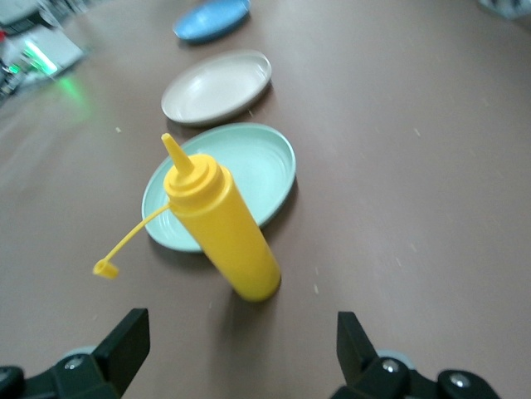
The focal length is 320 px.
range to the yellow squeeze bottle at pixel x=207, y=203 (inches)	7.9
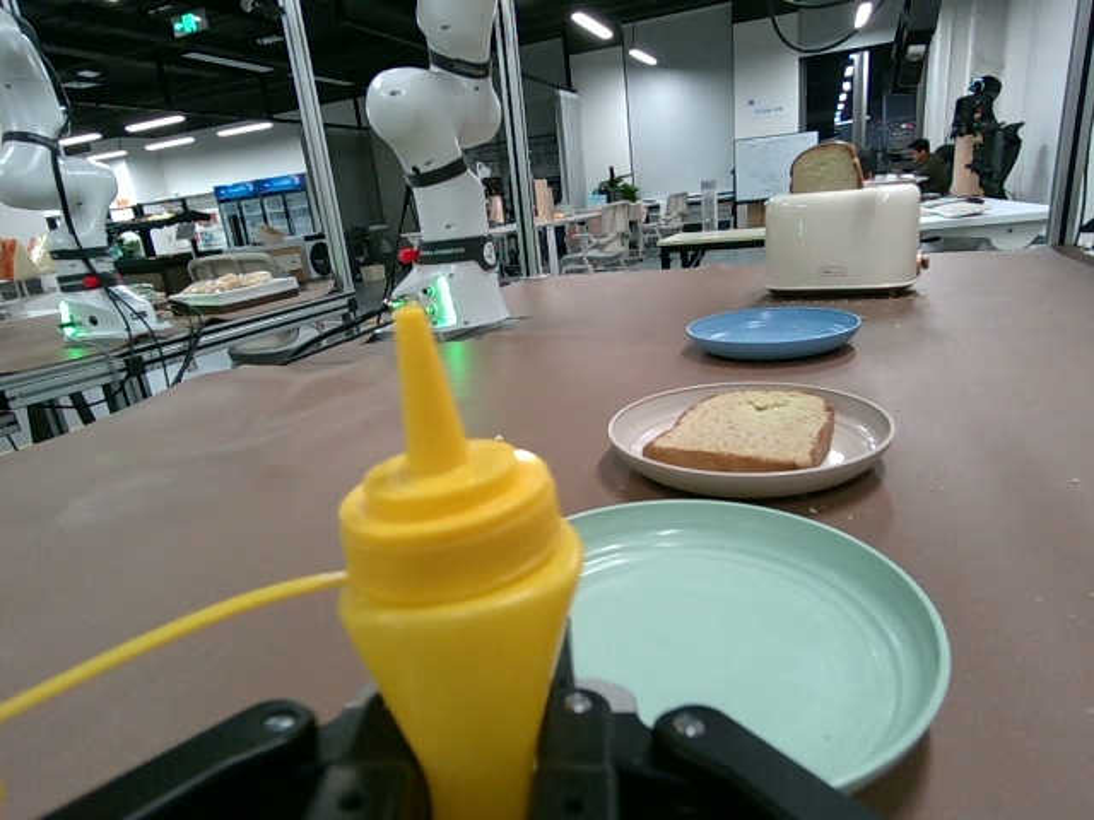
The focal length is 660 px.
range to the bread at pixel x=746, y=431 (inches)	18.6
